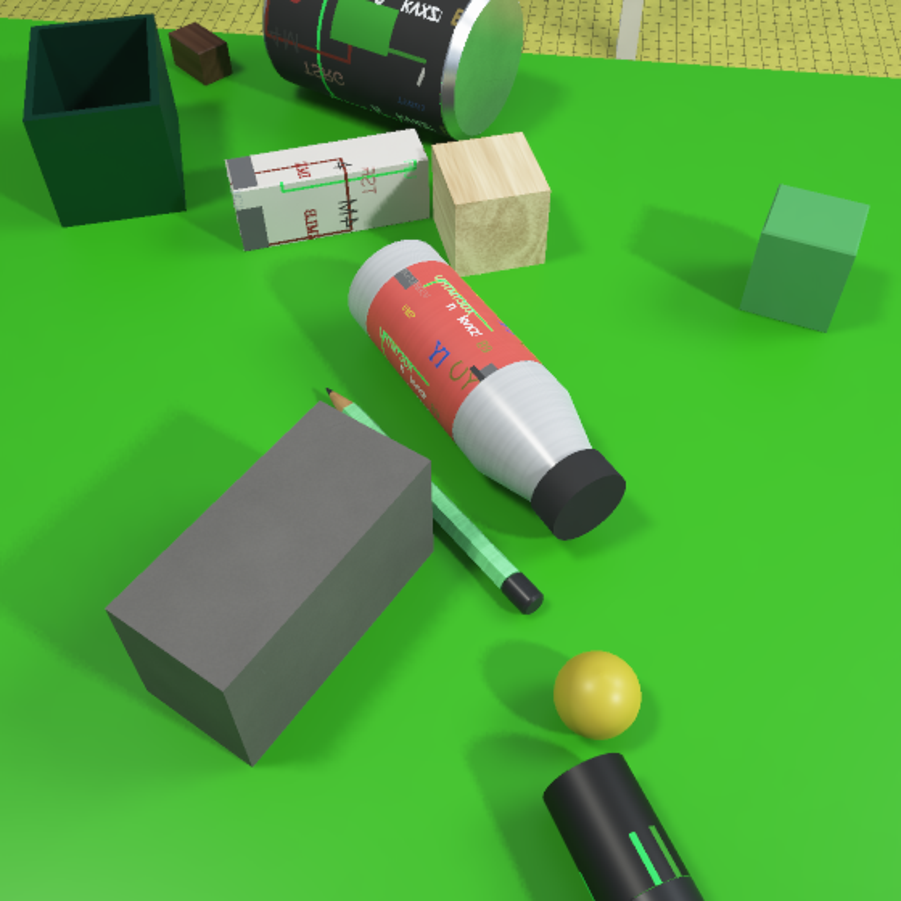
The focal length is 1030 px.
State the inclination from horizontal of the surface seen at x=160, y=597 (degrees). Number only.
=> 0
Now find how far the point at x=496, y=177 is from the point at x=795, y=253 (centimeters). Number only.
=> 12
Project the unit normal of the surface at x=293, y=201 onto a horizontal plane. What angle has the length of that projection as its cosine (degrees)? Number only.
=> 0
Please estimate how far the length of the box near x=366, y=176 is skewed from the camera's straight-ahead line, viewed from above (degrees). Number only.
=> 75
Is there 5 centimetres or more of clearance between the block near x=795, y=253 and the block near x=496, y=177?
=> Yes.
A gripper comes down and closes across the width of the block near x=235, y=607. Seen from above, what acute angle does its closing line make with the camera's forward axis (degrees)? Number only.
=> 55
